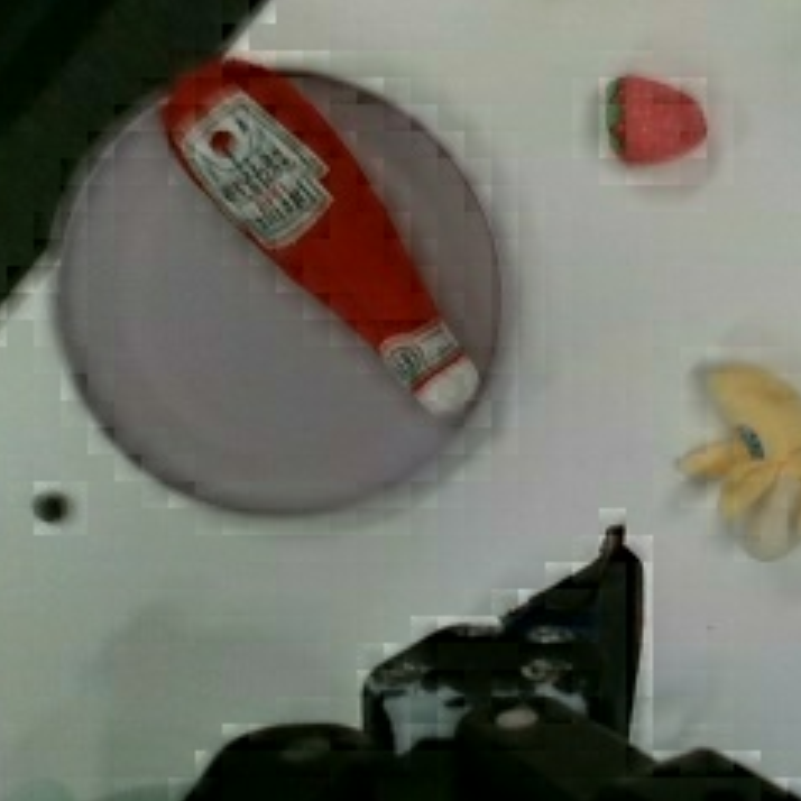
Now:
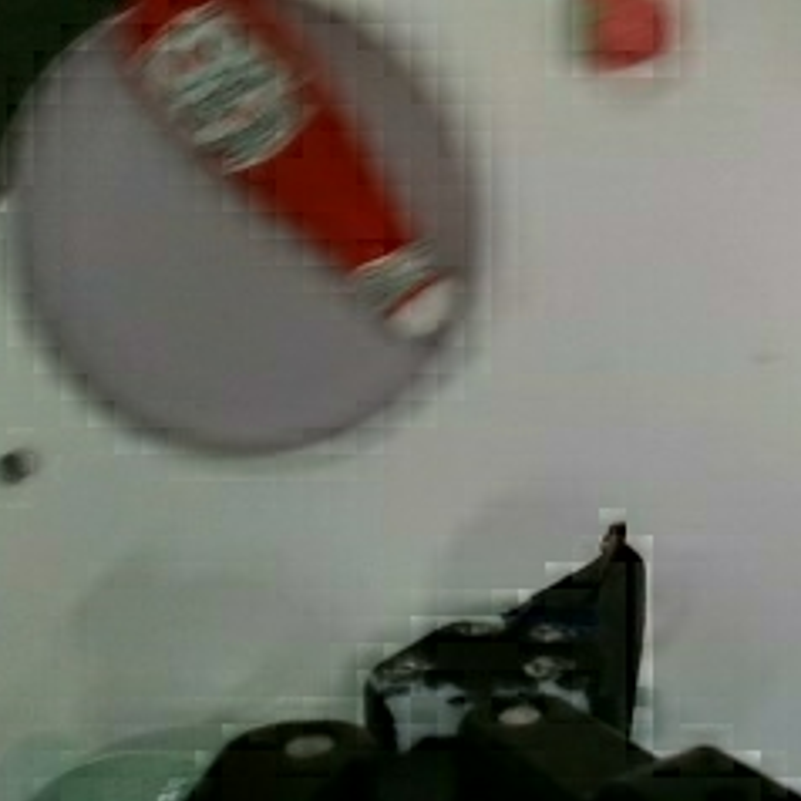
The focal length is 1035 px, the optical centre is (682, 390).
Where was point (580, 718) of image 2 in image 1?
on the gripper
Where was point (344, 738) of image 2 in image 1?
on the gripper
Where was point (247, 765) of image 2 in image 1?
on the gripper
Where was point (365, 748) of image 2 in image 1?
on the gripper
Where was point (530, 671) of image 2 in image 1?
on the gripper
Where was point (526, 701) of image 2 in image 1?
on the gripper
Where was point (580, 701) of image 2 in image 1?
on the gripper
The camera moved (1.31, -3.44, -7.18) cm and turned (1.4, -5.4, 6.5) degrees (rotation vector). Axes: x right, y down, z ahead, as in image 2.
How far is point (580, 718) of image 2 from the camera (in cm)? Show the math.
Match in image 1: it moves with the camera, so can't triangulate
Depth by eye ≈ 10.1 cm
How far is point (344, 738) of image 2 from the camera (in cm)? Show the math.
Match in image 1: it moves with the camera, so can't triangulate
Depth by eye ≈ 9.4 cm
